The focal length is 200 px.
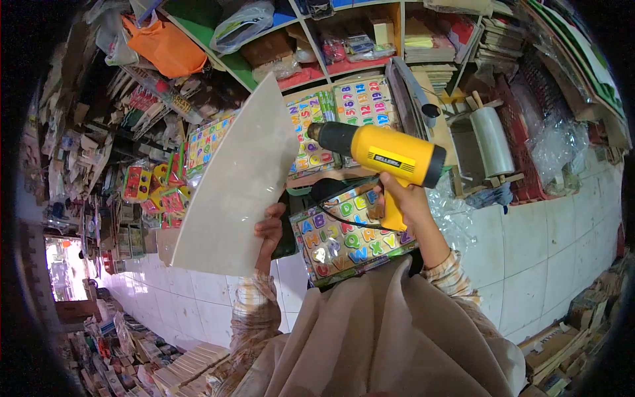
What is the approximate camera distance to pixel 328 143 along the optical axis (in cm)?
33.9

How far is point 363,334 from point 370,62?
812 millimetres

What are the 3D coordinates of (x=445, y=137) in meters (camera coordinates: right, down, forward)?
(0.395, -0.209, 0.574)

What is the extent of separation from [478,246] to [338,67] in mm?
1019

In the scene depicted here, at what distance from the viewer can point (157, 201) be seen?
0.969 meters

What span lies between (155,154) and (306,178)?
1.219 m

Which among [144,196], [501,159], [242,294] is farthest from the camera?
[144,196]

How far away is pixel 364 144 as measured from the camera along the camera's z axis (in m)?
0.298

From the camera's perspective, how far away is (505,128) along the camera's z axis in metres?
0.628

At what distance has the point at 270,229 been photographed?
0.362 meters

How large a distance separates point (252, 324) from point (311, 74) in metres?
0.827

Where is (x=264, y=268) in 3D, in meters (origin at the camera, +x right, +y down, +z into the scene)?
(-0.125, 0.136, 0.379)

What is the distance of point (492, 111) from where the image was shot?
1.824 feet

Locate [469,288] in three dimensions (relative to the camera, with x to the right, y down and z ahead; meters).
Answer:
(0.276, 0.172, 0.296)

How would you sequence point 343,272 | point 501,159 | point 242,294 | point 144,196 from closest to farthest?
point 242,294 < point 343,272 < point 501,159 < point 144,196

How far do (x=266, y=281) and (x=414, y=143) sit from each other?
0.359 m

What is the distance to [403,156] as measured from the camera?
0.911ft

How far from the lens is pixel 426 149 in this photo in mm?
266

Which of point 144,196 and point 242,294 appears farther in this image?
point 144,196

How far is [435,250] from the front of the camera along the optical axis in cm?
31.9

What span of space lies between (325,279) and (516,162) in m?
0.962

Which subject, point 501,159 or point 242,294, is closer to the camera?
point 242,294
